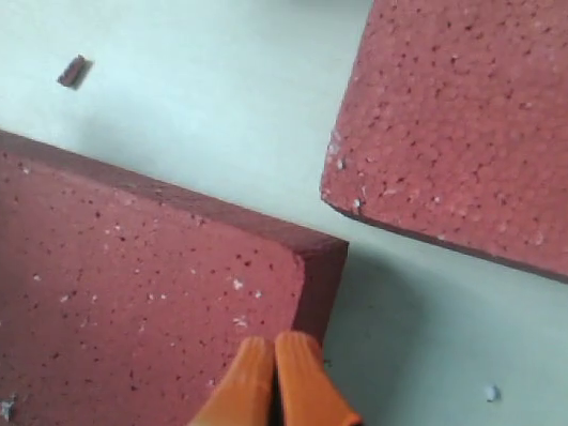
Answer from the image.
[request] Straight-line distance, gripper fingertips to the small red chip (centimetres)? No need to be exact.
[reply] My estimate: 21 cm.
